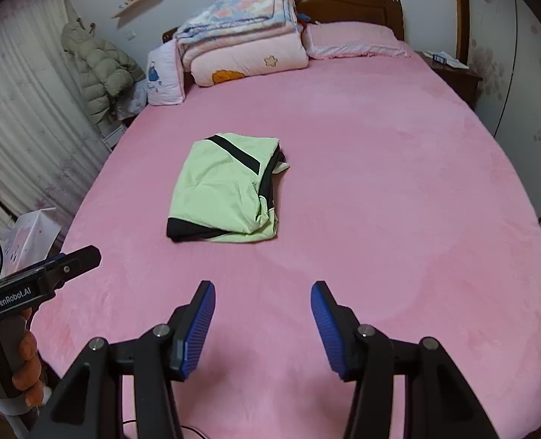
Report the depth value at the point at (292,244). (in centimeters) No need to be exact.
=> 46 centimeters.
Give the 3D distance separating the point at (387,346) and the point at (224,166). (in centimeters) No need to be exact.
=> 54 centimeters.
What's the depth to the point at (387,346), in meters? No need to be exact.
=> 0.07 meters.
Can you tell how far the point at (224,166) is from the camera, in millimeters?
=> 550 millimeters.
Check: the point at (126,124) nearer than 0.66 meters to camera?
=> No.
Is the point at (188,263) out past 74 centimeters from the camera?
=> No.
